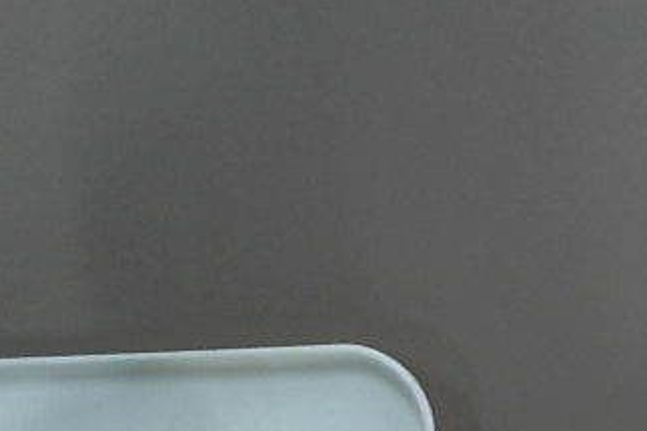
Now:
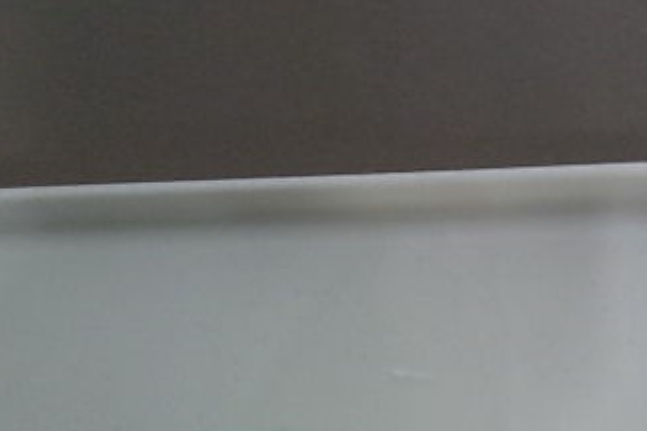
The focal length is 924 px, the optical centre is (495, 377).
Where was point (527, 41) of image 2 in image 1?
[285, 272]
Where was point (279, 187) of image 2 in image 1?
[147, 357]
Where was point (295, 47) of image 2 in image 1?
[158, 275]
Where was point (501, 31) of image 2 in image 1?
[271, 266]
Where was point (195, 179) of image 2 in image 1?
[103, 351]
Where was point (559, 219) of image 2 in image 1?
[305, 375]
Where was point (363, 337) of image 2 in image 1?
out of view
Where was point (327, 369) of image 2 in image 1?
out of view
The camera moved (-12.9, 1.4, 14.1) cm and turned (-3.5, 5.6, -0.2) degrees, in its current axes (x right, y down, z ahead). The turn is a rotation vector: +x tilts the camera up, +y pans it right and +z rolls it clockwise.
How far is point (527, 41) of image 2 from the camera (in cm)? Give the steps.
In image 1: (285, 272)
Lens distortion: small
Without the rotation = (285, 272) rotated by (3.5, -5.6, 0.2) degrees = (186, 210)
Shift in x = 186 − 527 = -341 px
Pixels from centre = 186 − 495 = -309 px
Depth = (focal length × move right − pixels from centre × move ahead) / shift = (924 × (-12.9) − (-309) × 14.1) / (-341) = (-11919.6 − (-4356.9)) / (-341) = -7562.7 / (-341) = 22.2 cm
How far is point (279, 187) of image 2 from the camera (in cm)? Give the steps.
In image 1: (147, 357)
Lens distortion: small
Without the rotation = (147, 357) rotated by (3.5, -5.6, 0.2) degrees = (38, 297)
Shift in x = 38 − 279 = -241 px
Pixels from centre = 38 − 495 = -457 px
Depth = (focal length × move right − pixels from centre × move ahead) / shift = (924 × (-12.9) − (-457) × 14.1) / (-241) = (-11919.6 − (-6443.7)) / (-241) = -5475.9 / (-241) = 22.7 cm
